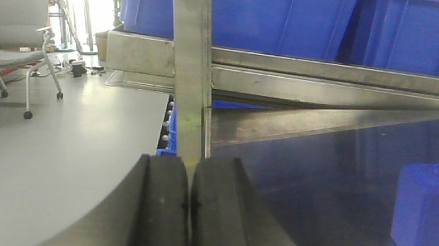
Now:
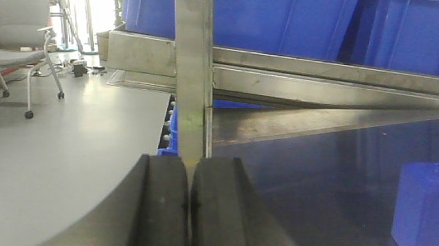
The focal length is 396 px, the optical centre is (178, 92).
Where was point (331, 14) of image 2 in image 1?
[330, 14]
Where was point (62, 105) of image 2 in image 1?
[61, 105]
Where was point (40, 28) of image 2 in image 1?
[39, 28]
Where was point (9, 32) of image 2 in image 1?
[8, 33]
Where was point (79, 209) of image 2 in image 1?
[77, 209]
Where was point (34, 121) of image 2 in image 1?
[33, 121]
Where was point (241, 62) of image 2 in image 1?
[239, 62]
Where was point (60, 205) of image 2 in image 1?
[59, 206]
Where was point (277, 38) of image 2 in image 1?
[275, 38]
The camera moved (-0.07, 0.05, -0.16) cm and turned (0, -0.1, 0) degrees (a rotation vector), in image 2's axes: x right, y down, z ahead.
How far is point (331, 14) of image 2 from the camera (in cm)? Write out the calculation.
Match in image 1: (330, 14)
Lens distortion: small
Corrected for the turn = (330, 14) rotated by (0, 0.1, 0) degrees = (331, 14)
Disparity in x = 331 - 331 = 0 px, too small to triangulate
Estimated depth ≈ 74.9 cm
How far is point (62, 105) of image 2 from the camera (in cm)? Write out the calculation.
Match in image 1: (61, 105)
Lens distortion: small
Corrected for the turn = (61, 105) rotated by (0, 0.1, 0) degrees = (62, 105)
Disparity in x = 62 - 62 = 0 px, too small to triangulate
Estimated depth ≈ 273.2 cm
